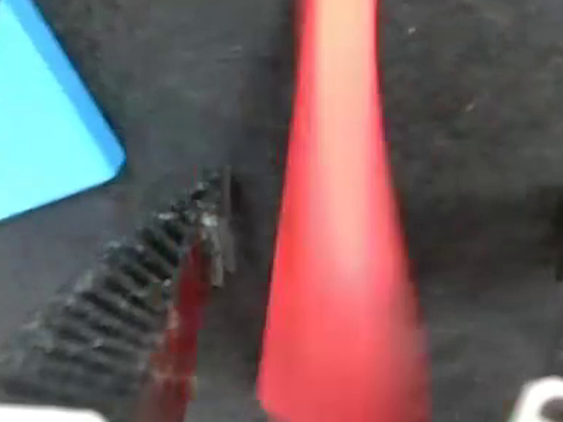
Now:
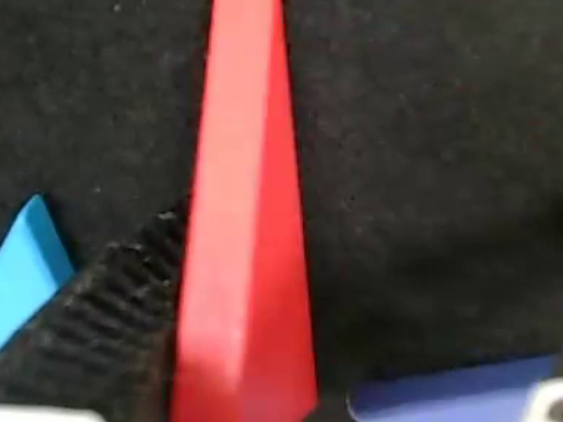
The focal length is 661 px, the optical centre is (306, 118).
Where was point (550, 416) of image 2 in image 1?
on the gripper
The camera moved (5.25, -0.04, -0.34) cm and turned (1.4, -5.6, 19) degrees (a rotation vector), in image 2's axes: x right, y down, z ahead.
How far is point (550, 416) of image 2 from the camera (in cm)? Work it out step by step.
Match in image 1: it moves with the camera, so can't triangulate
Estimated depth ≈ 7.4 cm
